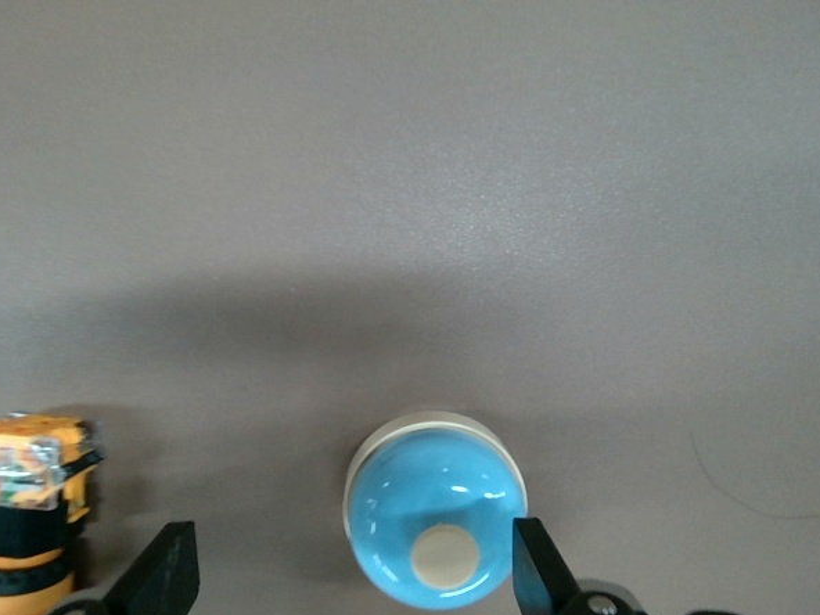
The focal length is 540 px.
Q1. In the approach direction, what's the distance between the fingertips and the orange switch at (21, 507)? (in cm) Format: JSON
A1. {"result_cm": 0.6}

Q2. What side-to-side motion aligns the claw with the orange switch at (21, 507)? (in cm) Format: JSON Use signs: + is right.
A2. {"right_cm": -10.6}

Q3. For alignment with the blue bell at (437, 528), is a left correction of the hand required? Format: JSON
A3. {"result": false}

